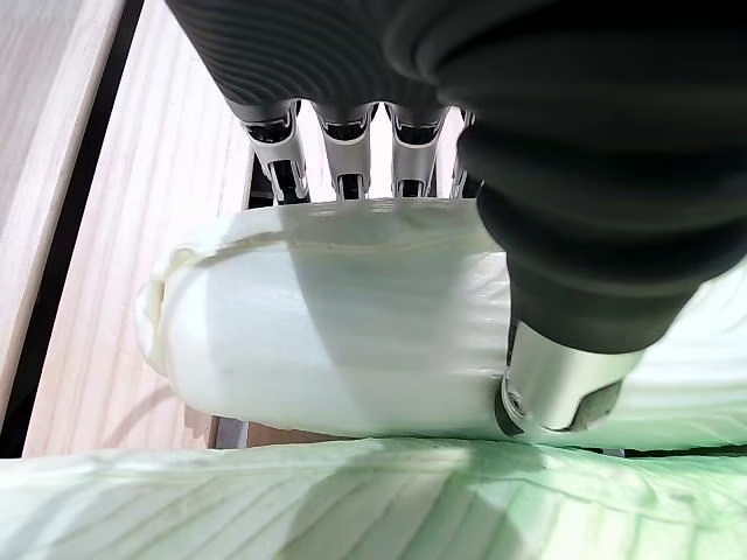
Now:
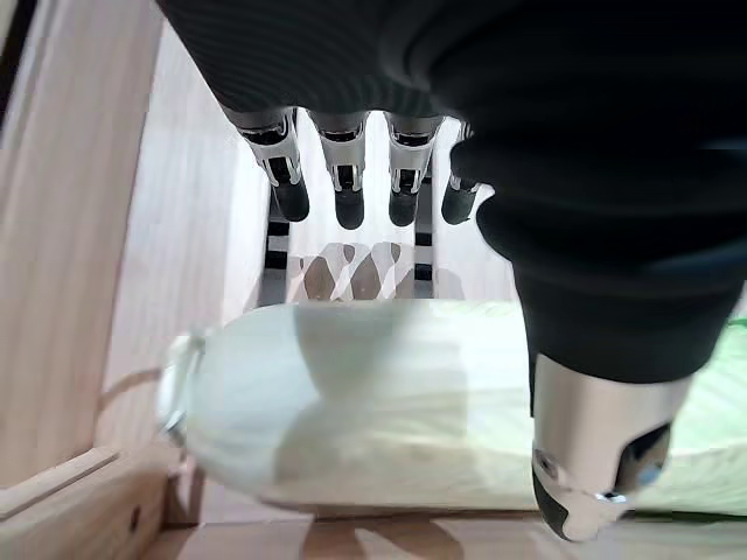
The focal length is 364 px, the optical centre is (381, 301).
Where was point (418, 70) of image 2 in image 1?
on the gripper
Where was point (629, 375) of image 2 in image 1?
on the gripper
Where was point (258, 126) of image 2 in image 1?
on the gripper
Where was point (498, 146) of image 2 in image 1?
on the gripper
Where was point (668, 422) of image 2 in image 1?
on the gripper
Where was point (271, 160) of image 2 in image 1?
on the gripper
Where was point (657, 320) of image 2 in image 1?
on the gripper
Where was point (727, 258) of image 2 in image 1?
on the gripper
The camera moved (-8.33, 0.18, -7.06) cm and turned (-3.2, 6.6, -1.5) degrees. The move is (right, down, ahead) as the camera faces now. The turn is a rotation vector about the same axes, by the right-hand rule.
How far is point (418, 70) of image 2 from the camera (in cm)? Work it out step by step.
Same point in image 1: it moves with the camera, so can't triangulate
Depth by eye ≈ 5.9 cm
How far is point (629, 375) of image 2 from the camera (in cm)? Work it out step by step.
Same point in image 1: it moves with the camera, so can't triangulate
Depth by eye ≈ 6.6 cm
